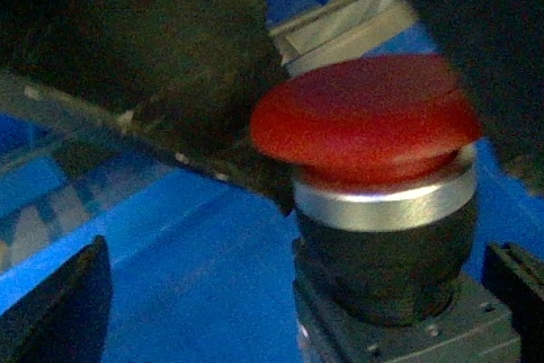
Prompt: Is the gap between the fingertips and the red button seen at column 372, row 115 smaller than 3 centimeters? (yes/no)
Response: No.

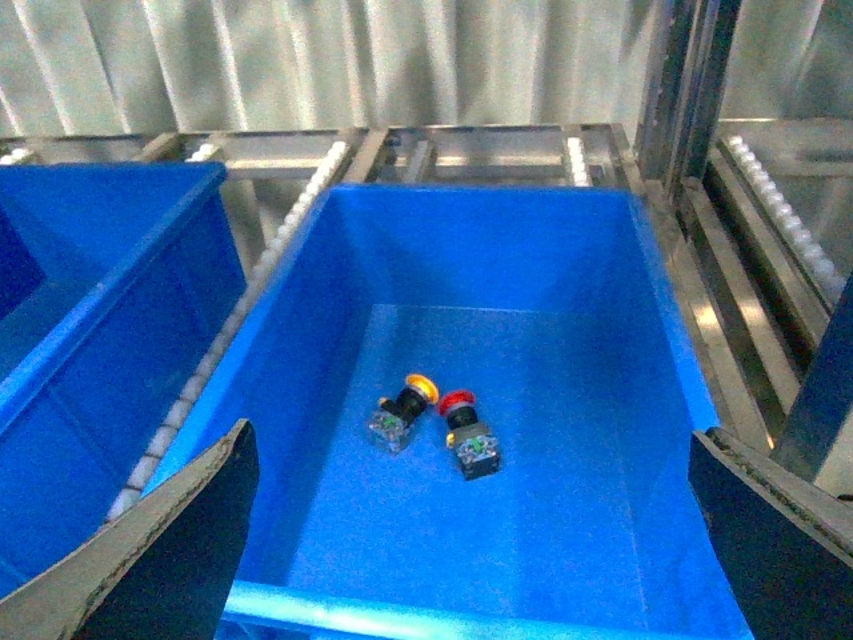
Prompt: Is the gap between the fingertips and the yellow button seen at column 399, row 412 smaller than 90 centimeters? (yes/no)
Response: Yes.

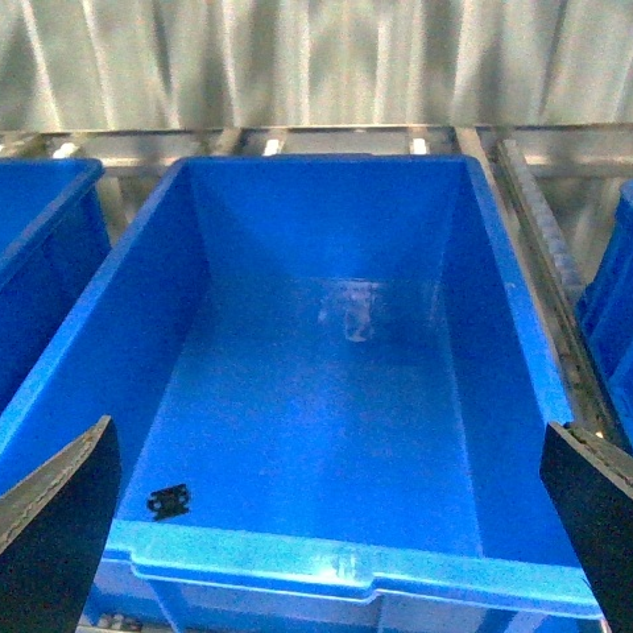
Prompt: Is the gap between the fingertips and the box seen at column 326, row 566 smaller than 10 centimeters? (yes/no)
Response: No.

